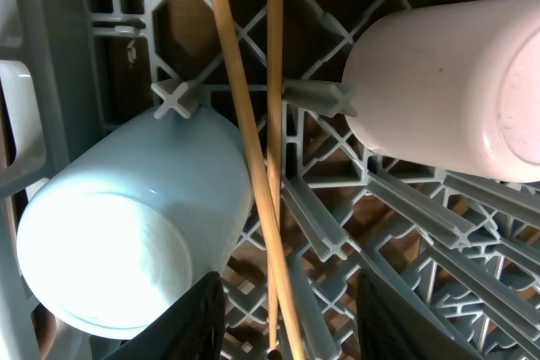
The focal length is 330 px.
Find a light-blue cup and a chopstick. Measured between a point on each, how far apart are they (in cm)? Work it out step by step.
Light-blue cup: pixel (132, 221), depth ≈ 8.7 cm
Chopstick: pixel (275, 145), depth ≈ 15.3 cm
Gap in the image plane ≈ 4.6 cm
Depth gap = 15.3 − 8.7 = 6.6 cm
Straight-line distance = √(gap in the image plane² + depth gap²) = √(4.6² + 6.6²) = 8.0 cm
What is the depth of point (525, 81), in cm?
9.3
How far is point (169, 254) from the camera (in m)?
0.090
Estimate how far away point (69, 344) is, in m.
0.132
